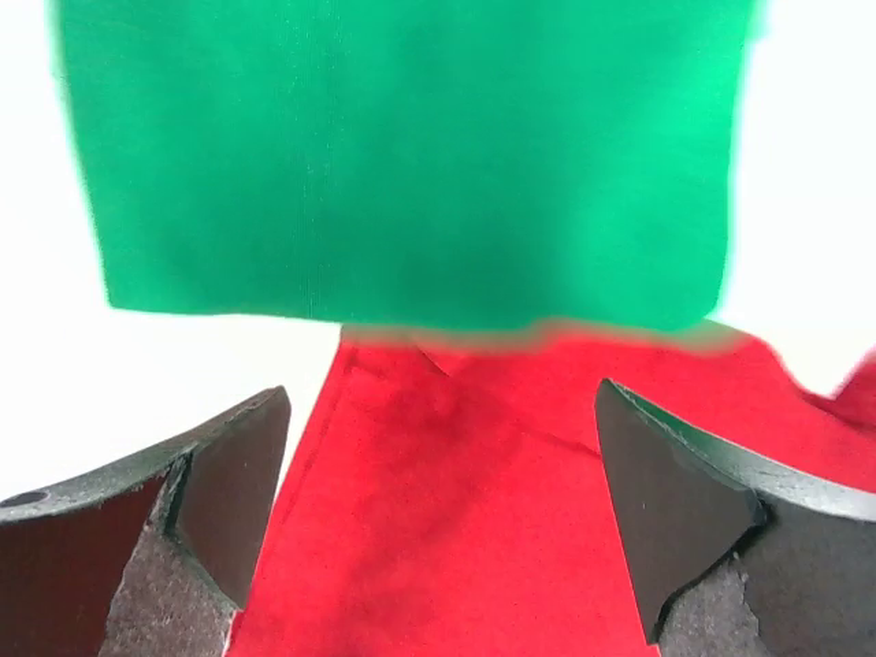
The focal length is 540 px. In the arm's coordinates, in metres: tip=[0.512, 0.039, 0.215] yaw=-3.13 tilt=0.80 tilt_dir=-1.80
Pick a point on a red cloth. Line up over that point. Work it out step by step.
Red cloth: pixel (442, 523)
Going straight down, the gripper lands at: (370, 329)
Offset right in the picture ≈ 0.047 m
Offset up in the picture ≈ -0.136 m
Picture right, in the arm's axes = (cos(yaw), sin(yaw)) = (cos(-3.13), sin(-3.13)) = (-1.000, -0.012)
Picture up, in the arm's axes = (-sin(yaw), cos(yaw)) = (0.012, -1.000)
Move = offset right × picture right + offset up × picture up = 0.047 × (-1.000, -0.012) + (-0.136) × (0.012, -1.000) = (-0.049, 0.135) m
Target = tip + move = (0.512, 0.039) + (-0.049, 0.135) = (0.463, 0.174) m
Distance to move = √((-0.049)² + 0.135²) = 0.144 m
Lined up to begin with (within 0.02 m)? 0.144 ≥ 0.02, so no
